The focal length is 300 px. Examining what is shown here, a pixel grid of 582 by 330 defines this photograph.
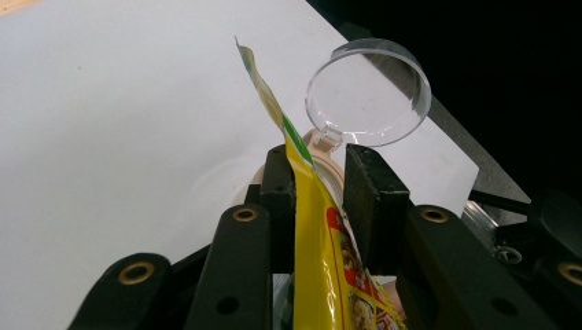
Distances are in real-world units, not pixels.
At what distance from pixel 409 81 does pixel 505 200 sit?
1.38 m

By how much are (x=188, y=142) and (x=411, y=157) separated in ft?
0.94

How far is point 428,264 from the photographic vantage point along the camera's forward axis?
6.2 cm

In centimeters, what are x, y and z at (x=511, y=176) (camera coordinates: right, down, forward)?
(97.9, 5.4, 130.0)

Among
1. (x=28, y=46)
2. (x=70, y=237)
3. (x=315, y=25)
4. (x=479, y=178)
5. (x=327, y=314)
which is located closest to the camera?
(x=327, y=314)

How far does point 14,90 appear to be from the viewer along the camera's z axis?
250 mm

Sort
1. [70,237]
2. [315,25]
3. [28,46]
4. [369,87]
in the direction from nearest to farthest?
[369,87] < [70,237] < [28,46] < [315,25]

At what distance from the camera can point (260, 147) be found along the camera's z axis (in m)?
0.32

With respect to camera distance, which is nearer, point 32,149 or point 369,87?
point 369,87

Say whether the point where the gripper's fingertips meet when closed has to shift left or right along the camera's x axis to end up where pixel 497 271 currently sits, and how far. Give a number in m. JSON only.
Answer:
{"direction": "right", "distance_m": 0.029}

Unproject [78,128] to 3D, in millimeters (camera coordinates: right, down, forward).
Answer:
(-185, -31, 258)

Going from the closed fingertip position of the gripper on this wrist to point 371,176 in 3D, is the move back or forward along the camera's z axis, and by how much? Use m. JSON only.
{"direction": "back", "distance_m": 0.026}

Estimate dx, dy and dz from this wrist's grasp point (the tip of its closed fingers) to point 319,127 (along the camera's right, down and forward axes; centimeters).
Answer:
(1.1, -3.4, 10.4)

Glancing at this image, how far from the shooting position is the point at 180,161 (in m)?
0.28

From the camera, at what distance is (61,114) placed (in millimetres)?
257

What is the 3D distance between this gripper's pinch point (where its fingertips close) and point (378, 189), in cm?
3.6

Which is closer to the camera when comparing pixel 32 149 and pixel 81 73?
pixel 32 149

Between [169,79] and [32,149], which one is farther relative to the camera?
[169,79]

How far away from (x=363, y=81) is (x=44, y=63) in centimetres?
28.1

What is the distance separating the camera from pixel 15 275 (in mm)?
210

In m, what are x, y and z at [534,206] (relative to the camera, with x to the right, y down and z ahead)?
(0.311, 0.054, 0.374)

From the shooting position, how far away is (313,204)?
3.49 inches

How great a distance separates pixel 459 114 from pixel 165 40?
45.98 inches

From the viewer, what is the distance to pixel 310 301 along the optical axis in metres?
0.07

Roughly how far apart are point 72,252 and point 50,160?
7.8cm

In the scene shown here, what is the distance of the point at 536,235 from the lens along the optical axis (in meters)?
0.36

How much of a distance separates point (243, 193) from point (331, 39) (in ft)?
0.87
